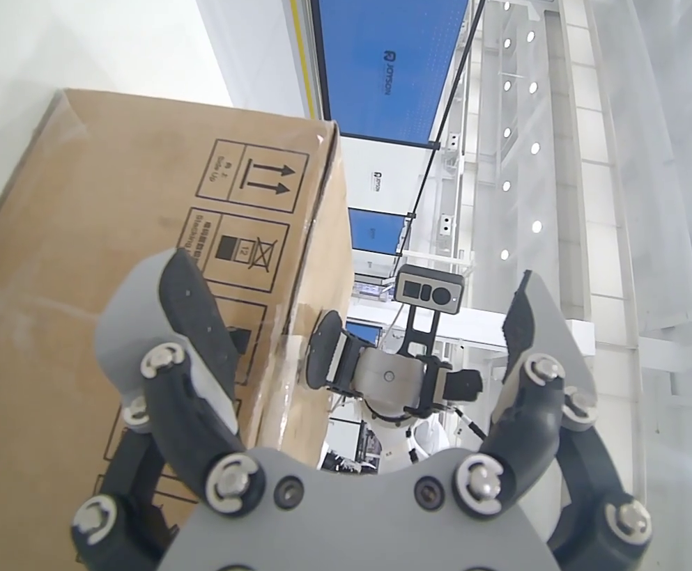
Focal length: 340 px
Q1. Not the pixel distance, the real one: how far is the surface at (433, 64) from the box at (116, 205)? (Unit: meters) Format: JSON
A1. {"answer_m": 2.66}

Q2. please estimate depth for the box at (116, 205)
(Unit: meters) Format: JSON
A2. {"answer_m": 0.16}

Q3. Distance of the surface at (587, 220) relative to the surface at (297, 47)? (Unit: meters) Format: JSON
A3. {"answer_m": 4.63}

